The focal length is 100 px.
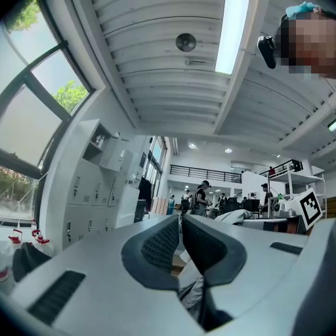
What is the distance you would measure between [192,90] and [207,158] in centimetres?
352.6

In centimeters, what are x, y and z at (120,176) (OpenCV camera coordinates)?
(-78.0, 13.3, 157.2)

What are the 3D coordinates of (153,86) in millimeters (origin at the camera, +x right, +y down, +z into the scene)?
(-305, -1519, 1570)

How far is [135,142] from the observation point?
9.409ft

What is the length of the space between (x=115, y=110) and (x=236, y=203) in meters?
3.711

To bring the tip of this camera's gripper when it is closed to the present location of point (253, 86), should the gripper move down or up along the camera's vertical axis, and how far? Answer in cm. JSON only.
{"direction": "up", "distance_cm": 142.7}

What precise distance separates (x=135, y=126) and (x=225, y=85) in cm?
224.9

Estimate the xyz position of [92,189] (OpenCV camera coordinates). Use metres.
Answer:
(-0.900, 0.256, 1.038)

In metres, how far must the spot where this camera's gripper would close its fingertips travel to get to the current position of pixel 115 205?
1.768

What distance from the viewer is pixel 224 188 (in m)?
4.167

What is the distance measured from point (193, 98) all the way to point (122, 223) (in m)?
2.709

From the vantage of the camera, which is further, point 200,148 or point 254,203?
point 200,148

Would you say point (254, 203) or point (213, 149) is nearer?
point (254, 203)

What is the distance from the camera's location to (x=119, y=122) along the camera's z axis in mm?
1996

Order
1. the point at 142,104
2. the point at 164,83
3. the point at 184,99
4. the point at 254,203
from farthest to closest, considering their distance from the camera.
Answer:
the point at 254,203 → the point at 142,104 → the point at 184,99 → the point at 164,83

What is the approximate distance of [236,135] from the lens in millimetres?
2160

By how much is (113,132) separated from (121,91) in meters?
0.839

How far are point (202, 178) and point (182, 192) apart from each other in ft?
4.297

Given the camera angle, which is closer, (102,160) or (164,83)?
(102,160)

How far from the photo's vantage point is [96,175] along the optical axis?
109.6 cm

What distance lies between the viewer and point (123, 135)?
225.5 cm

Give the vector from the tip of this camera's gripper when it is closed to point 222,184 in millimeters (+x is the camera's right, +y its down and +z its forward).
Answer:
(2507, 710, 4038)

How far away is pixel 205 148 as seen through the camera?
4.599m

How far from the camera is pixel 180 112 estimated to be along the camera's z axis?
6.857 ft

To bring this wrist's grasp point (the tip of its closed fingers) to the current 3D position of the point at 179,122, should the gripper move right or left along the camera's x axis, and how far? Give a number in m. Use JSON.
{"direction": "right", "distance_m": 0.257}

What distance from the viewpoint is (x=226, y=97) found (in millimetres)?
1320

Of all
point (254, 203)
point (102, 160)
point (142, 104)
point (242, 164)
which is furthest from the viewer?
point (242, 164)
